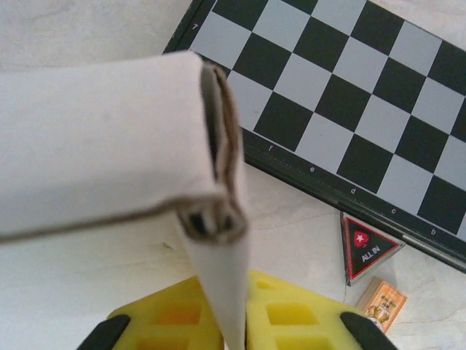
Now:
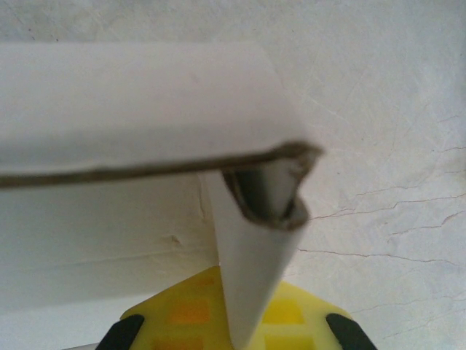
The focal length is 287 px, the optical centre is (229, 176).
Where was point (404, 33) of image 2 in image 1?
[299, 246]
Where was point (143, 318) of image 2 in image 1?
on the gripper
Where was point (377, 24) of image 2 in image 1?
[285, 241]
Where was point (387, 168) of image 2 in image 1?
hidden
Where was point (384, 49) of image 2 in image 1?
[288, 253]
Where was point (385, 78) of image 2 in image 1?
[289, 266]
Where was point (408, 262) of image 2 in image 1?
out of view
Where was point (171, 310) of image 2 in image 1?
on the gripper
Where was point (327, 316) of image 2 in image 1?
on the gripper
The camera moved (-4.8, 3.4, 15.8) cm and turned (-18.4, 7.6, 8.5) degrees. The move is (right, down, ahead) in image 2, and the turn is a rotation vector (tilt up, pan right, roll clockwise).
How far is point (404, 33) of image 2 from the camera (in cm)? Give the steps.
Same point in image 1: (299, 246)
Lens distortion: small
Without the rotation = (299, 246) rotated by (18.4, -7.6, -8.5) degrees = (261, 144)
Shift in x = 261 - 404 = -143 px
Pixels from centre = 261 - 229 = 32 px
Depth = (focal length * move right - pixels from centre * move ahead) / shift = (287 * (-4.8) - 32 * 15.8) / (-143) = (-1377.6 - 505.6) / (-143) = -1883.2 / (-143) = 13.2 cm
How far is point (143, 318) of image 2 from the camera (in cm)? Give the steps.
Same point in image 1: it moves with the camera, so can't triangulate
Estimated depth: about 6.2 cm
